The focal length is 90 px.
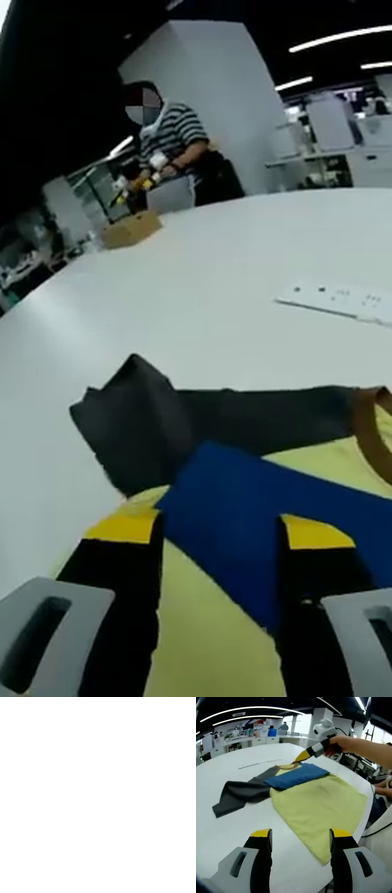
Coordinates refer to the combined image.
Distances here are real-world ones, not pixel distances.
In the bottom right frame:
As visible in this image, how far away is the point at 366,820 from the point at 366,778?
1645mm

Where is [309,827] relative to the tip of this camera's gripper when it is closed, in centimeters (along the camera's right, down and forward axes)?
(2.9, 3.0, 7.1)

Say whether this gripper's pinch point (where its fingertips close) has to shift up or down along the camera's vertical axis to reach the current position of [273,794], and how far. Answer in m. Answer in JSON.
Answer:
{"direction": "up", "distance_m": 0.051}

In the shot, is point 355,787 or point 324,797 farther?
point 355,787

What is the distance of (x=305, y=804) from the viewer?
250 mm

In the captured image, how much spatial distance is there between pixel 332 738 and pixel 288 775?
225 mm

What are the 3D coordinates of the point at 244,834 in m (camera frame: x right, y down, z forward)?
(-0.116, 0.091, 0.161)

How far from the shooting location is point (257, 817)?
203mm

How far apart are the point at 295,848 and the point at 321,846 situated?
58mm

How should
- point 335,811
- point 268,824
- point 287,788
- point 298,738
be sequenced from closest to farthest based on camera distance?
point 268,824
point 335,811
point 287,788
point 298,738

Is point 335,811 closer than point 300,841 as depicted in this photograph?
No

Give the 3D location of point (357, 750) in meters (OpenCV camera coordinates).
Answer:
(0.216, -0.153, 0.208)

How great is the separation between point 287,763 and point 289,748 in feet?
1.425

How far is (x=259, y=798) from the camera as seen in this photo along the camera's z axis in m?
0.251

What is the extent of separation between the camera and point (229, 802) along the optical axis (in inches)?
8.19

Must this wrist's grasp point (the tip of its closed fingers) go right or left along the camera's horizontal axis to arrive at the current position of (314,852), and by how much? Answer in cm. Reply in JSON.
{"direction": "right", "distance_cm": 3.4}

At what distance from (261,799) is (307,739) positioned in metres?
3.160

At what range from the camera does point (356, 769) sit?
1512 mm

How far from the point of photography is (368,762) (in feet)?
1.627

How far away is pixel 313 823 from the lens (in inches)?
8.11

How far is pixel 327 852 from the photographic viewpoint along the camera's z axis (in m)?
0.149

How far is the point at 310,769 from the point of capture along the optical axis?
16.40 inches

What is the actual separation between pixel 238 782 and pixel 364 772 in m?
2.122

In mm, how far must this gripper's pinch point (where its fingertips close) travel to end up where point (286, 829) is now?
77

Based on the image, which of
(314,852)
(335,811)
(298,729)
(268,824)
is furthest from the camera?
(298,729)

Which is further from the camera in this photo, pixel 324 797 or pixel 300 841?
pixel 324 797

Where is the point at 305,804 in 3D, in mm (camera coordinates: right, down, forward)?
(34, 28, 251)
